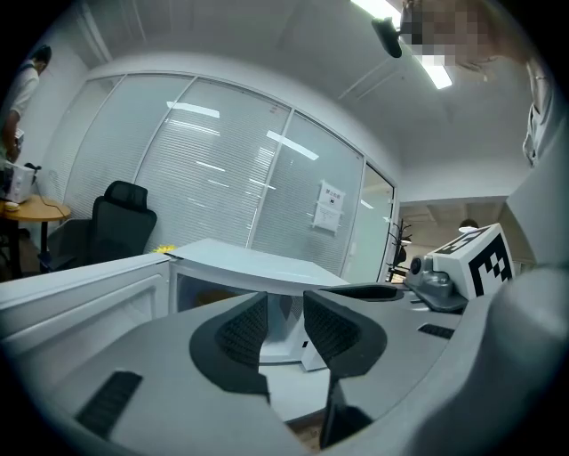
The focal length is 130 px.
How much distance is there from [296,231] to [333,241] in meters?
0.465

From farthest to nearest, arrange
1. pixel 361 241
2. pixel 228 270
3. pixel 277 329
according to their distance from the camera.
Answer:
pixel 361 241
pixel 277 329
pixel 228 270

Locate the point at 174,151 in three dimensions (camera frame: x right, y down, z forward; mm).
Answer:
(-863, -586, 791)

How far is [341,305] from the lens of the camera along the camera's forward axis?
0.075 meters

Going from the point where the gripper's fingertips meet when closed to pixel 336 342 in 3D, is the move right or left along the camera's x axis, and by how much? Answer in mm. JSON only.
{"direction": "right", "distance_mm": 24}

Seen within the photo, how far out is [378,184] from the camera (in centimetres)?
172.9

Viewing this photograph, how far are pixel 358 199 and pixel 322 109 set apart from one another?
1190 millimetres

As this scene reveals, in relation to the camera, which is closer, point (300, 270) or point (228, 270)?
point (228, 270)

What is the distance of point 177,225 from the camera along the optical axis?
2.770ft

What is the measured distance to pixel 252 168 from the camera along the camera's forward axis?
3.393ft

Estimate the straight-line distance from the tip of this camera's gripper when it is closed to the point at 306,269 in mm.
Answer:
303

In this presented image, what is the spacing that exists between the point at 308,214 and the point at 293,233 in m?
0.230

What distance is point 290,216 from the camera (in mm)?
1175

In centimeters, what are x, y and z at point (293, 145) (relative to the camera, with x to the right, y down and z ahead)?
(8.2, -77.0, 115.9)

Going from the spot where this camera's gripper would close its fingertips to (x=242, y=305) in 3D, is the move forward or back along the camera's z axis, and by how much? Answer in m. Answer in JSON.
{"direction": "back", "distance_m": 0.028}

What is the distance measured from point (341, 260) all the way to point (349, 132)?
5.338 feet

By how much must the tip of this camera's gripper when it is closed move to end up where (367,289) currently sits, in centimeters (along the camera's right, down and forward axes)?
(8.3, 1.7, 1.7)

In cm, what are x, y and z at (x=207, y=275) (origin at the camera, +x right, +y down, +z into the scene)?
(-14.2, 8.9, 21.7)

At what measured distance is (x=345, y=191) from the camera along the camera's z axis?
1.404 m

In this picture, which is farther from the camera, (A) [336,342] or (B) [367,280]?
(B) [367,280]

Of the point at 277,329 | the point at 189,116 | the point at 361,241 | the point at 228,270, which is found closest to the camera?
the point at 228,270

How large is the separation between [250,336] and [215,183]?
1.078 m

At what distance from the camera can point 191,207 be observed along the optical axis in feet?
2.883

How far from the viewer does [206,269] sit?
216 mm

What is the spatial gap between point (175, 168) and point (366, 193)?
2088 mm

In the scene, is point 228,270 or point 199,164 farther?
point 199,164

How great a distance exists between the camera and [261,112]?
102.6 cm
